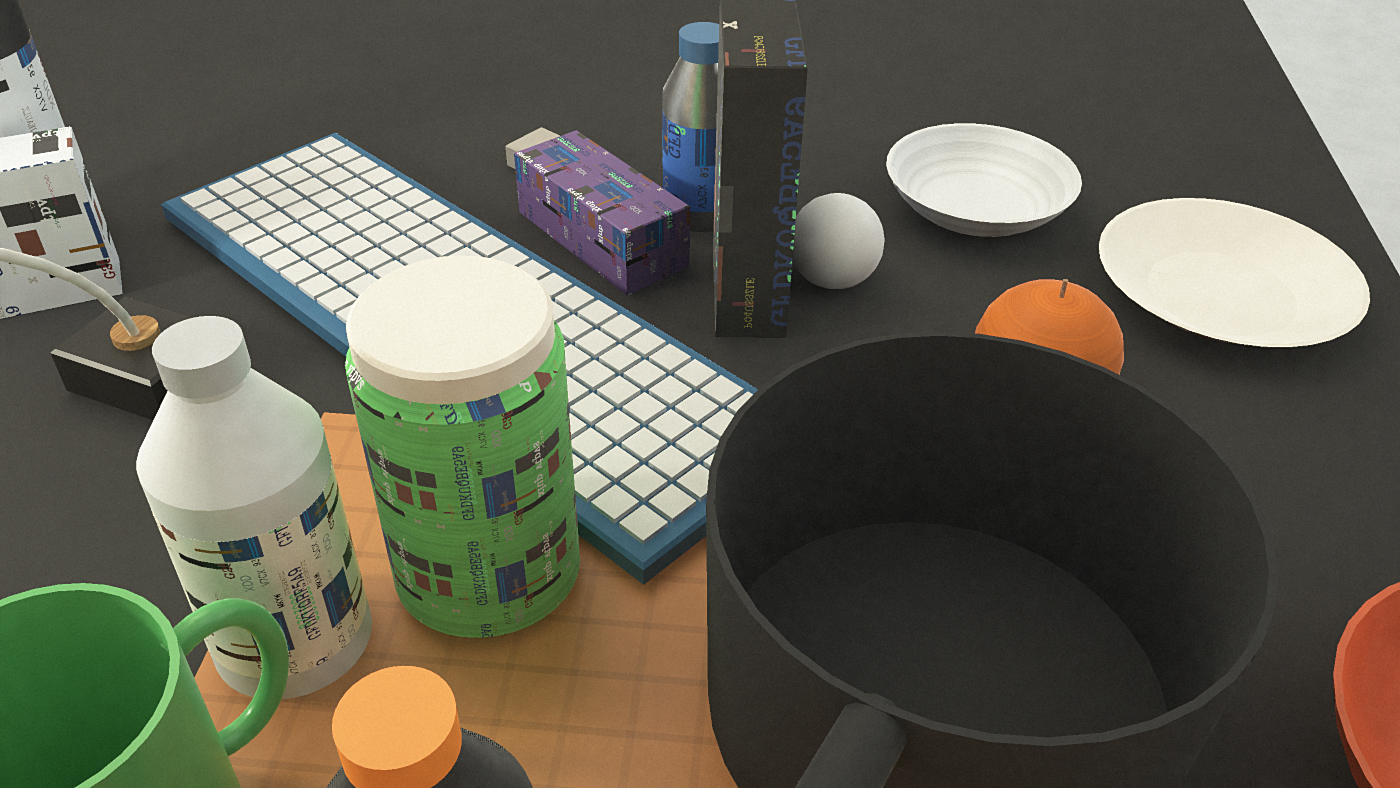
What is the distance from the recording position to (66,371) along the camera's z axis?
0.634 m

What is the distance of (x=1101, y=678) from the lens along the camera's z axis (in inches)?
20.12

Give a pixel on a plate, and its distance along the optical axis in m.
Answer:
[1234,272], 0.744 m

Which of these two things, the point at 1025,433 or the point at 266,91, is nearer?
the point at 1025,433

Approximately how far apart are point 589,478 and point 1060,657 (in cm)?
22.8

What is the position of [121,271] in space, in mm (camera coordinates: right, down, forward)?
(-351, -74, 732)

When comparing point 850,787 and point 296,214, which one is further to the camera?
point 296,214

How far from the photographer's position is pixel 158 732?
0.368 metres

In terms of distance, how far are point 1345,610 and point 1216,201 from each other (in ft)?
1.035

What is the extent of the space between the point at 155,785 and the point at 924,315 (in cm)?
48.3

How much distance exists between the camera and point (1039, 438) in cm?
52.7

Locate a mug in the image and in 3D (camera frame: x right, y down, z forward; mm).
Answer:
[112, 685], at (-214, 106, 440)

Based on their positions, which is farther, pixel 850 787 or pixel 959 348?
pixel 959 348

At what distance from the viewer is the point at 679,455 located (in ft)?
1.939

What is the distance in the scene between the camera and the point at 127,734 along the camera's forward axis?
46.0cm

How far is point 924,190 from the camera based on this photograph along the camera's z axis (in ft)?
2.651

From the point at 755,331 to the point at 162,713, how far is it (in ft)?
1.308

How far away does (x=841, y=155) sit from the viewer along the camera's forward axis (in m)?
0.852

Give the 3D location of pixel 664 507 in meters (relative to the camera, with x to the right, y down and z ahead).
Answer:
(-0.017, 0.053, 0.564)
